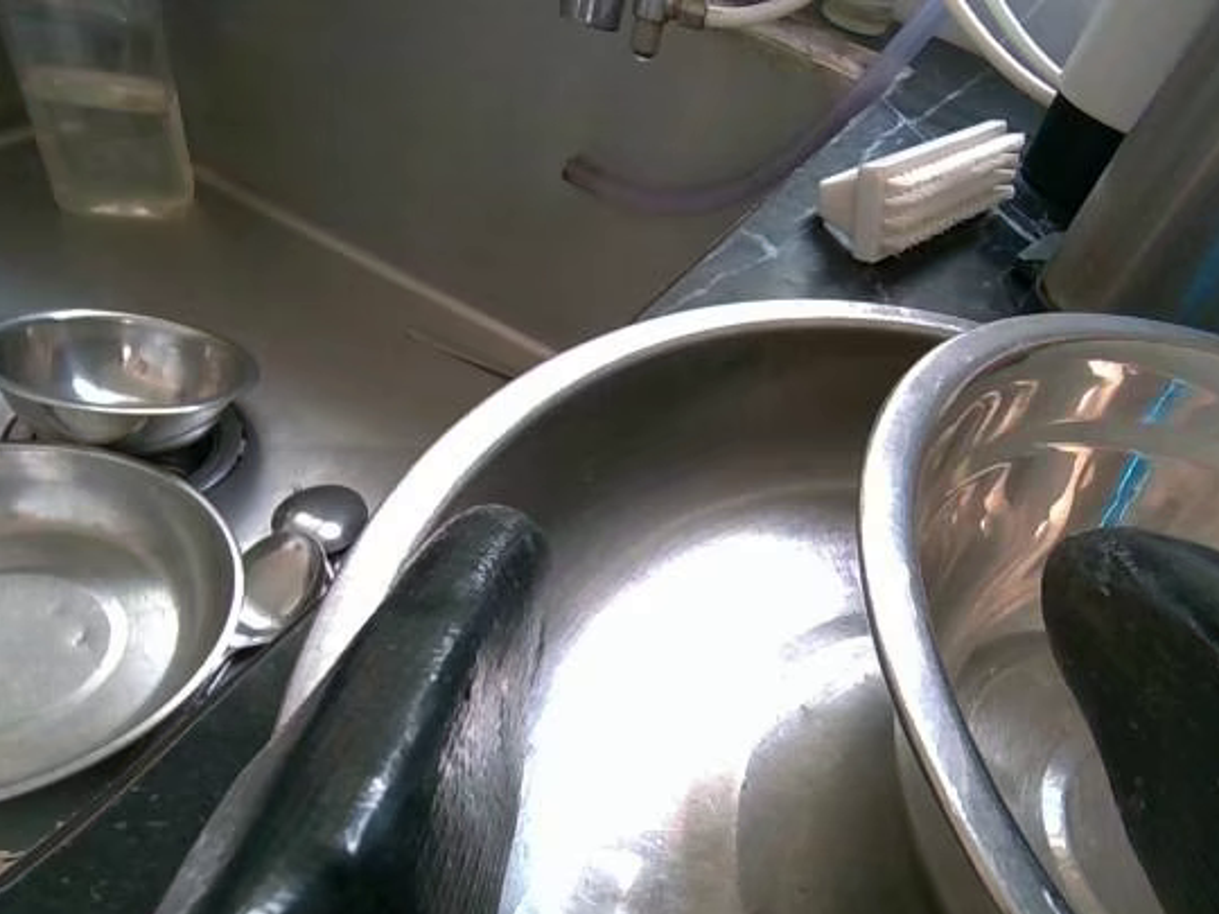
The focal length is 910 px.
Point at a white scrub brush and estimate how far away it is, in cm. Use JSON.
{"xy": [922, 186], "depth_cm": 24.5}
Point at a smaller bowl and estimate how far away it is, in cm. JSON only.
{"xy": [1003, 610], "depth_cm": 15.1}
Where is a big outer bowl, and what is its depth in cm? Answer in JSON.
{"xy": [626, 748], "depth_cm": 12.8}
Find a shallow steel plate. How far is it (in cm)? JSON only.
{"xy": [59, 612], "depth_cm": 36.3}
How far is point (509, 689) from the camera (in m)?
0.08
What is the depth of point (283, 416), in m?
0.47
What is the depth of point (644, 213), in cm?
46.8
